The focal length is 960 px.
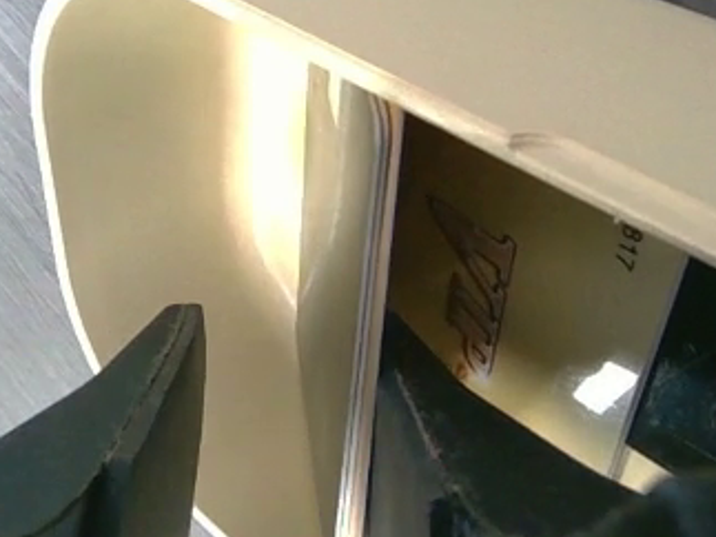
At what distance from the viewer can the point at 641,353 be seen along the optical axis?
133mm

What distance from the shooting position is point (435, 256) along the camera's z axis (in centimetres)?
15.1

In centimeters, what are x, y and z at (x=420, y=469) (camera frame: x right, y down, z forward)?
(0.5, 1.7, 8.6)

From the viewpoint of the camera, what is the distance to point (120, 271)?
0.538 ft

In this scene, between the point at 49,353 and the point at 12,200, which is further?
the point at 49,353

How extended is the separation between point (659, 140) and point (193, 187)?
102mm

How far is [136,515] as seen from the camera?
0.269 ft

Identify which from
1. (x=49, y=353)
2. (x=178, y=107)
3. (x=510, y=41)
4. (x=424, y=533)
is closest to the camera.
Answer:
(x=424, y=533)

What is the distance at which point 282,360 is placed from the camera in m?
0.181

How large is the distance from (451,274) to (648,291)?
33 millimetres

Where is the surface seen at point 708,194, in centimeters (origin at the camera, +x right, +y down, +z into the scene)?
(2.8, -0.6, 7.7)

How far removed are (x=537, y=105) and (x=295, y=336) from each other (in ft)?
0.331

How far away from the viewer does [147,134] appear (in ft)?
0.510

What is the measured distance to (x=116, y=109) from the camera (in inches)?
5.81

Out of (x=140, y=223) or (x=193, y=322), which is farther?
(x=140, y=223)

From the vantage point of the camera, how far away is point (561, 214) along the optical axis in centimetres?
13.2

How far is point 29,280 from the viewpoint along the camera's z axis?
0.302 meters

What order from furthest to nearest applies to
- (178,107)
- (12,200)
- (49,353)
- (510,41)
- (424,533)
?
(49,353), (12,200), (178,107), (510,41), (424,533)

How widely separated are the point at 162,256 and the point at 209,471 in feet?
0.125

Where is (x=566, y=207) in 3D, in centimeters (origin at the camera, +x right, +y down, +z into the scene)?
(2.8, -0.8, 13.0)

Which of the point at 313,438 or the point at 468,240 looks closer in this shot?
the point at 468,240

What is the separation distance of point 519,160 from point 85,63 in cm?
7.9

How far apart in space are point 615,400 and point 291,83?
7.1cm
